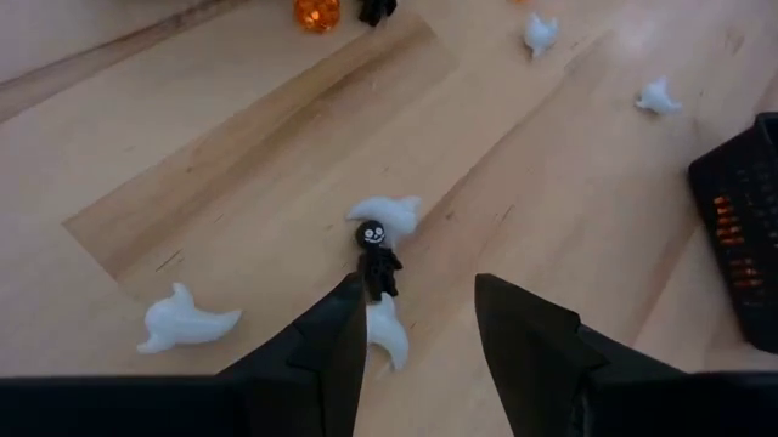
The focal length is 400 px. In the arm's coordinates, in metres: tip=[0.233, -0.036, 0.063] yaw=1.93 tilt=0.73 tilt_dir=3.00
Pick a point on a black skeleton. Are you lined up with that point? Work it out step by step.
Black skeleton: at (379, 262)
Spot straight below the gripper: (350, 306)
Offset right in the image: about 0.010 m
Offset up in the image: about 0.019 m
Image right, in the arm's axes = (cos(yaw), sin(yaw)) = (cos(1.93), sin(1.93)) = (-0.352, 0.936)
Image up, in the arm's axes = (-sin(yaw), cos(yaw)) = (-0.936, -0.352)
Move = offset right * image right + offset up * image up = 0.010 * (-0.352, 0.936) + 0.019 * (-0.936, -0.352) = (-0.021, 0.003) m
Target = tip + move = (0.233, -0.036) + (-0.021, 0.003) = (0.212, -0.033) m
Distance to move = sqrt((-0.021)^2 + 0.003^2) = 0.021 m
Lined up (within 0.02 m)? 0.021 >= 0.02, so no
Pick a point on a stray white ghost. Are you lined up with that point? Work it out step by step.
Stray white ghost: at (179, 325)
Spot straight below the gripper: (350, 306)
Offset right in the image: about -0.066 m
Offset up in the image: about -0.008 m
Image right, in the arm's axes = (cos(yaw), sin(yaw)) = (cos(1.93), sin(1.93)) = (-0.352, 0.936)
Image up, in the arm's axes = (-sin(yaw), cos(yaw)) = (-0.936, -0.352)
Move = offset right * image right + offset up * image up = -0.066 * (-0.352, 0.936) + (-0.008) * (-0.936, -0.352) = (0.031, -0.059) m
Target = tip + move = (0.233, -0.036) + (0.031, -0.059) = (0.264, -0.095) m
Distance to move = sqrt(0.031^2 + (-0.059)^2) = 0.067 m
Lined up (within 0.02 m)? 0.067 >= 0.02, so no
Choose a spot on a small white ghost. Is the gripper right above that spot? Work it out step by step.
Small white ghost: at (654, 101)
Spot straight below the gripper: (350, 306)
Offset right in the image: about 0.215 m
Offset up in the image: about 0.146 m
Image right, in the arm's axes = (cos(yaw), sin(yaw)) = (cos(1.93), sin(1.93)) = (-0.352, 0.936)
Image up, in the arm's axes = (-sin(yaw), cos(yaw)) = (-0.936, -0.352)
Move = offset right * image right + offset up * image up = 0.215 * (-0.352, 0.936) + 0.146 * (-0.936, -0.352) = (-0.212, 0.150) m
Target = tip + move = (0.233, -0.036) + (-0.212, 0.150) = (0.021, 0.114) m
Distance to move = sqrt((-0.212)^2 + 0.150^2) = 0.260 m
Lined up (within 0.02 m)? 0.260 >= 0.02, so no
